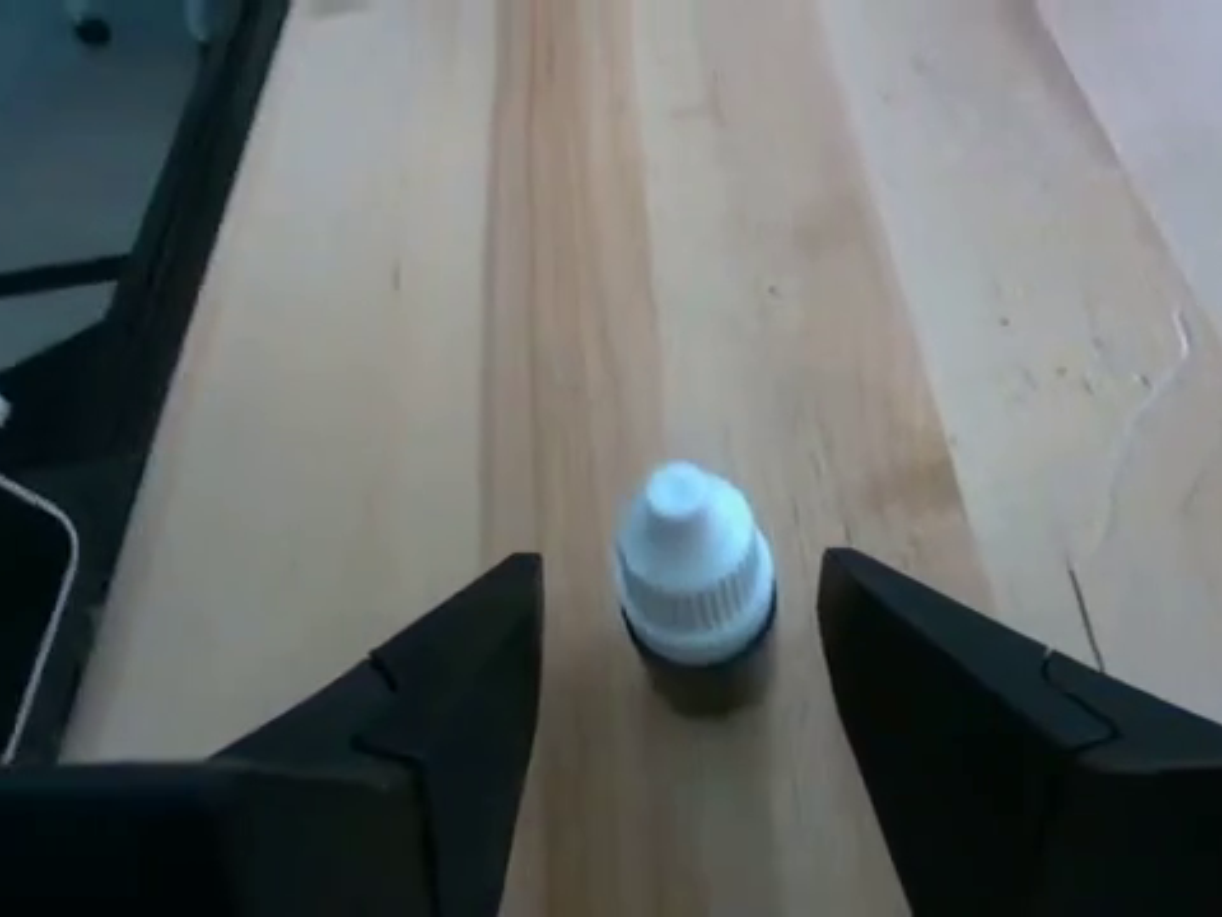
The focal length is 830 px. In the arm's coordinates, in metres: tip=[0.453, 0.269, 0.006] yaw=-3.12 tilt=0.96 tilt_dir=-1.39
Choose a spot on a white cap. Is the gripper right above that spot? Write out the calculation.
White cap: at (698, 599)
Going straight down, the gripper lands at: (700, 596)
Error right in the picture ≈ 0.003 m
Error up in the picture ≈ -0.011 m
Picture right, in the arm's axes = (cos(yaw), sin(yaw)) = (cos(-3.12), sin(-3.12)) = (-1.000, -0.022)
Picture up, in the arm's axes = (-sin(yaw), cos(yaw)) = (0.022, -1.000)
Move = error right × picture right + error up × picture up = 0.003 × (-1.000, -0.022) + (-0.011) × (0.022, -1.000) = (-0.003, 0.011) m
Goal = tip + move = (0.453, 0.269) + (-0.003, 0.011) = (0.450, 0.280) m
Distance to move = √((-0.003)² + 0.011²) = 0.011 m
Lined up (within 0.02 m)? 0.011 < 0.02, so yes
